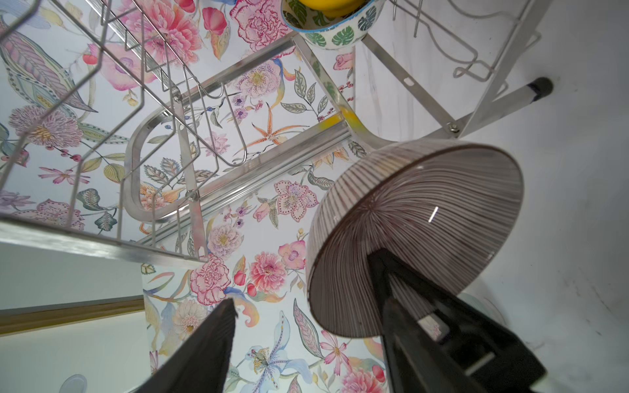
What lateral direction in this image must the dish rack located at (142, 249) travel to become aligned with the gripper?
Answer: right
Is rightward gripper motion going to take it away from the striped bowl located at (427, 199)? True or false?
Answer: False
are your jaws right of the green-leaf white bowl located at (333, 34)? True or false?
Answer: False
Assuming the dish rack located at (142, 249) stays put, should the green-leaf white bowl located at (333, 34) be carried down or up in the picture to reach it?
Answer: down
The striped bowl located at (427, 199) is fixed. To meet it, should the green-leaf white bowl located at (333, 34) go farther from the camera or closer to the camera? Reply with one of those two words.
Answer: closer
